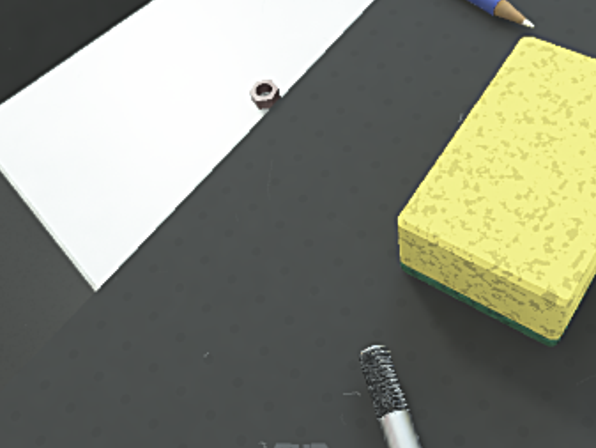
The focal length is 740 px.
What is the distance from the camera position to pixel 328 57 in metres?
0.37

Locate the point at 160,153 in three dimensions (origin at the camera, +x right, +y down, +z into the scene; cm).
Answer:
(-6.7, -3.4, 35.7)

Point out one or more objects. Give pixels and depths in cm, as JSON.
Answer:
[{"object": "bolt", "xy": [400, 436], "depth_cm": 25.1}, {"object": "nut", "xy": [262, 89], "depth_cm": 36.4}, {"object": "sponge", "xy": [536, 186], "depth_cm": 26.7}]

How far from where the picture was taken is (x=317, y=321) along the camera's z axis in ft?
0.97

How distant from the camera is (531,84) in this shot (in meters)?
0.29

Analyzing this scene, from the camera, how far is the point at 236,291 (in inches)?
12.19

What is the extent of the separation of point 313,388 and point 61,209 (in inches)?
6.00

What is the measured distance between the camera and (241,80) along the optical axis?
37.3cm

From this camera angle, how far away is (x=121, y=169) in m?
0.36

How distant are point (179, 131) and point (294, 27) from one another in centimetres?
8.4

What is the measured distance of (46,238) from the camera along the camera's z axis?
1084mm

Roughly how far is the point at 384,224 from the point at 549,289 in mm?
86

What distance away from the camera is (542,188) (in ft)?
0.88

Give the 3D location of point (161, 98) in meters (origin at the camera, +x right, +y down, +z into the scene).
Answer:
(-0.069, -0.064, 0.375)
